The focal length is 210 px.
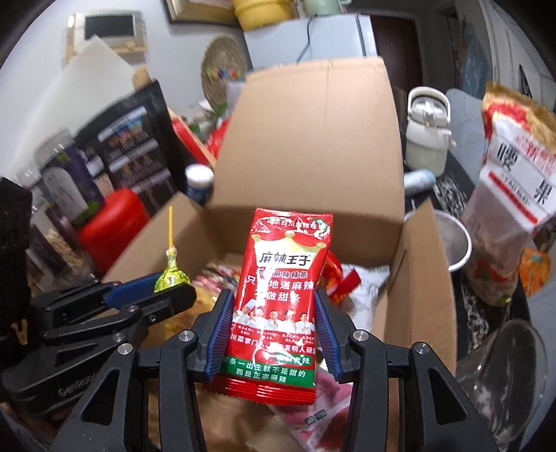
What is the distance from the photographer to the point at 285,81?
10.14 inches

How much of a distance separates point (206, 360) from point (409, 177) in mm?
397

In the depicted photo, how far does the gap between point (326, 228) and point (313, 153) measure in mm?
111

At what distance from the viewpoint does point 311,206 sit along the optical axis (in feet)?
0.698

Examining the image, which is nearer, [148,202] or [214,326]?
[214,326]

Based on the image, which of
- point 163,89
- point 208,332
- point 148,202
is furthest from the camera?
point 163,89

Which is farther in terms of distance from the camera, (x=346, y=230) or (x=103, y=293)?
(x=346, y=230)

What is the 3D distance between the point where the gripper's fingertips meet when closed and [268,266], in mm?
19

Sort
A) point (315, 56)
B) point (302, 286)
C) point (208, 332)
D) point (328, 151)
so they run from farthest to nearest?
point (315, 56) → point (328, 151) → point (302, 286) → point (208, 332)

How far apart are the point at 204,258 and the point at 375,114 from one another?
0.281 meters

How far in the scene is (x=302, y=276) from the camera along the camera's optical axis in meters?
0.123

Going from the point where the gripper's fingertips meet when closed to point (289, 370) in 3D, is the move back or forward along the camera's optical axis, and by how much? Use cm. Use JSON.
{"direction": "back", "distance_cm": 3.7}

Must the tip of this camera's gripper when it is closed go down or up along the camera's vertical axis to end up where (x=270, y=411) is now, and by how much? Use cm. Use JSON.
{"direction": "down", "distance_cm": 12.8}

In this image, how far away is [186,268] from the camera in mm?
244

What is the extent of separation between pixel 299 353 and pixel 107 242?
0.231 metres

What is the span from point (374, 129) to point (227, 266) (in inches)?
10.21

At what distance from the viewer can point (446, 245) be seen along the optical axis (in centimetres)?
21.5

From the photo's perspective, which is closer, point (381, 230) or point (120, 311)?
point (120, 311)

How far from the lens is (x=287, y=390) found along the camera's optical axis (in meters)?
0.087

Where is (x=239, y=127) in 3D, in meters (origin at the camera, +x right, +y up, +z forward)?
(-0.047, 0.153, 0.268)

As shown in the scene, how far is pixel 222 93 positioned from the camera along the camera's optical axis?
45.5cm

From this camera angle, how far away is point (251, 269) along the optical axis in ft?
0.428

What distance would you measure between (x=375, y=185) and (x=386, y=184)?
0.012 metres

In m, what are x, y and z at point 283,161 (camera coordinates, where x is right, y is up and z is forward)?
(0.011, 0.086, 0.232)

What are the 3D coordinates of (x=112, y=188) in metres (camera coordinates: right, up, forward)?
(-0.243, 0.074, 0.250)

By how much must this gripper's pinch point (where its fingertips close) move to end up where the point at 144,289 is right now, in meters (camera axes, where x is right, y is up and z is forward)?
(-0.099, -0.003, 0.007)

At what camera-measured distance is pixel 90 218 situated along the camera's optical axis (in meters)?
0.181
